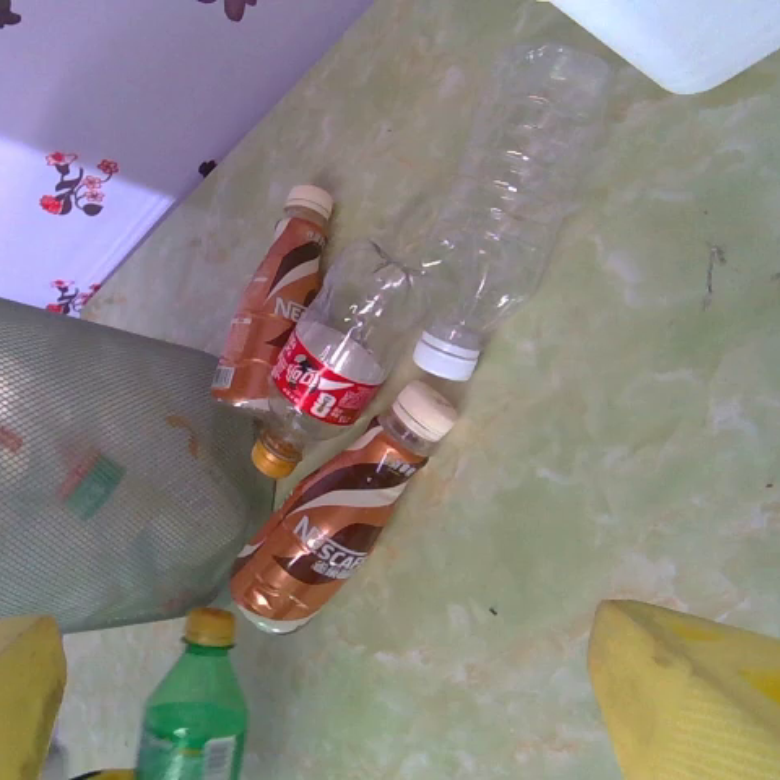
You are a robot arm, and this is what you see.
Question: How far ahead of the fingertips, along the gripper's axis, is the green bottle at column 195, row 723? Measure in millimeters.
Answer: Along the tool axis, the green bottle at column 195, row 723 sits beyond the tool tip by 171 mm.

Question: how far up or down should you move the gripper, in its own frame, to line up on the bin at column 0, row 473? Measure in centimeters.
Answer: The up/down offset of the bin at column 0, row 473 from the tool axis, in the gripper's own frame, is 11.4 cm down.

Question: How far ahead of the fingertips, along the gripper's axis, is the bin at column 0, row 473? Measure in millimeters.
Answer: Along the tool axis, the bin at column 0, row 473 sits beyond the tool tip by 226 mm.

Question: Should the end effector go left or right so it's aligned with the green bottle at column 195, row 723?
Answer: The green bottle at column 195, row 723 is positioned to the gripper's left.

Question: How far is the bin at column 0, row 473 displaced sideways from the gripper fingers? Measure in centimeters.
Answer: The left-right offset of the bin at column 0, row 473 with respect to the end effector is 17.4 cm to the left.

